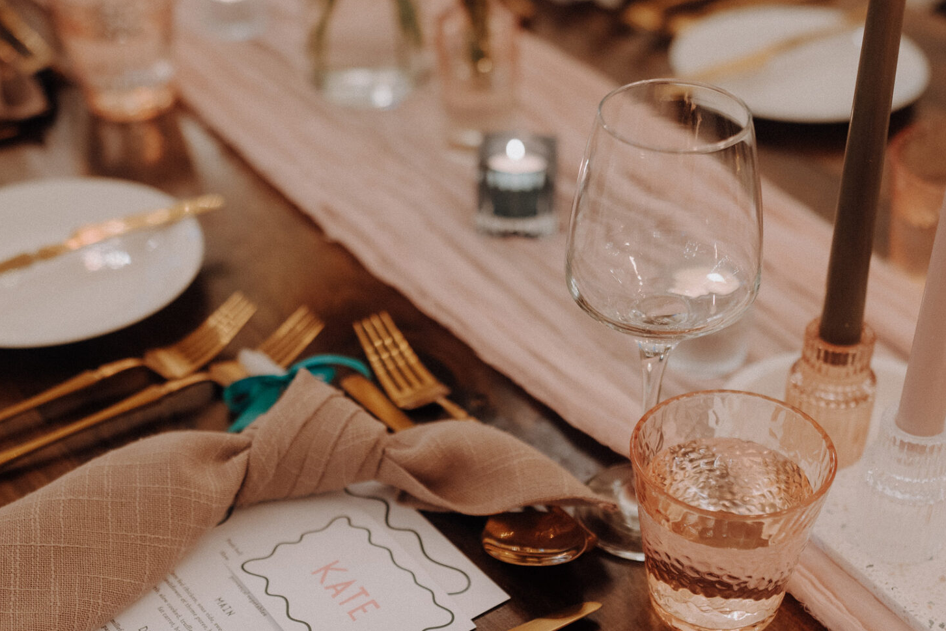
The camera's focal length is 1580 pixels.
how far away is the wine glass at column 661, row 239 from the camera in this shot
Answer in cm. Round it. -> 68cm
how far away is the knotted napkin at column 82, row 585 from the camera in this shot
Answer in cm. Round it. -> 67cm
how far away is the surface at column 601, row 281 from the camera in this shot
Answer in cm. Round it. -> 68cm
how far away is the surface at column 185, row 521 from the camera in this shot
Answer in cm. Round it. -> 69cm
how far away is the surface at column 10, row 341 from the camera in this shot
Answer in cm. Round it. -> 82cm
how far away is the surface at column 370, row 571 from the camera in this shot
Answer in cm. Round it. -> 70cm
